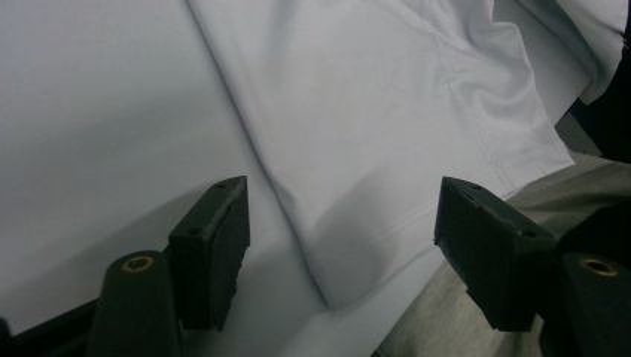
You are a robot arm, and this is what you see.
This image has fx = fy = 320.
1. What depth would a depth sensor at the camera report for the point at (407, 153) in cm?
14.3 cm
2. Less than 10 cm between the lens and the point at (393, 91)? Write 1 for yes and 0 for no.
0
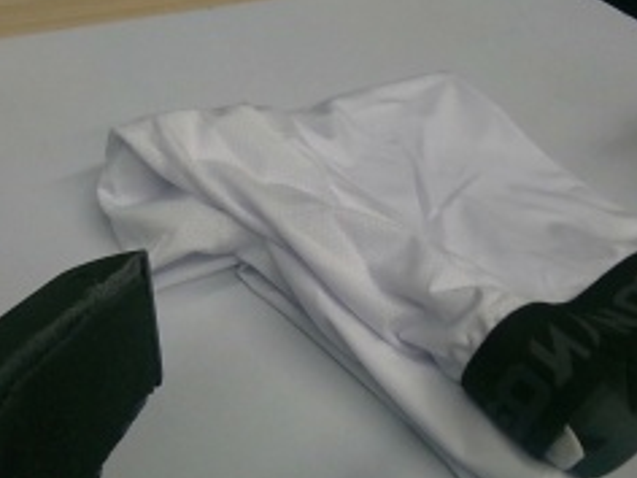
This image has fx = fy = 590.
3. What depth would a depth sensor at the camera report for the point at (384, 436) in cm?
19.8 cm
4. Less than 80 cm between the lens and the point at (465, 122)? Write 1 for yes and 0 for no.
1
